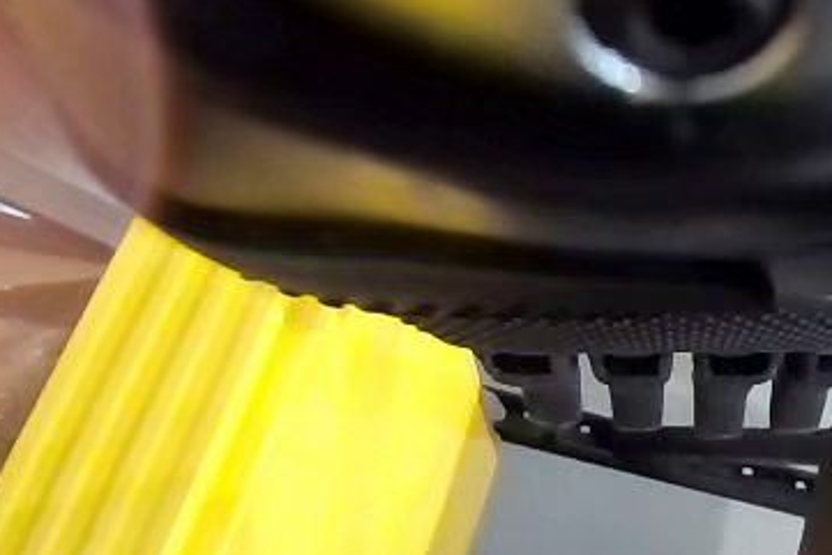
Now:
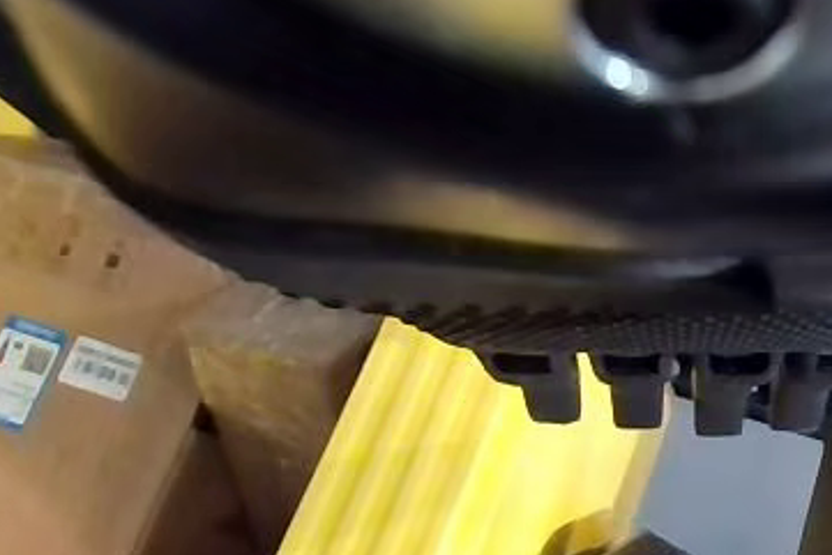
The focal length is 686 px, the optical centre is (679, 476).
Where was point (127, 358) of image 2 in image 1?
out of view
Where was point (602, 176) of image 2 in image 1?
on the gripper
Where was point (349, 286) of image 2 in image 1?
on the gripper
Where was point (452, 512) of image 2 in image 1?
out of view
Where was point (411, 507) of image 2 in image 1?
out of view
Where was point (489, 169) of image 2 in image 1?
on the gripper
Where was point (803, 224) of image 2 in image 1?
on the gripper
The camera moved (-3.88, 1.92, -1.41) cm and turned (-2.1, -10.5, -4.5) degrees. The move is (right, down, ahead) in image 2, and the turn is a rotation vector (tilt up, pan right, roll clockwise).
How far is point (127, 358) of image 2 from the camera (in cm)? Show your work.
In image 1: out of view, so can't triangulate
Depth by eye ~ 34.8 cm
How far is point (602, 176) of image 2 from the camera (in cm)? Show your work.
In image 1: it moves with the camera, so can't triangulate
Depth by eye ~ 4.9 cm
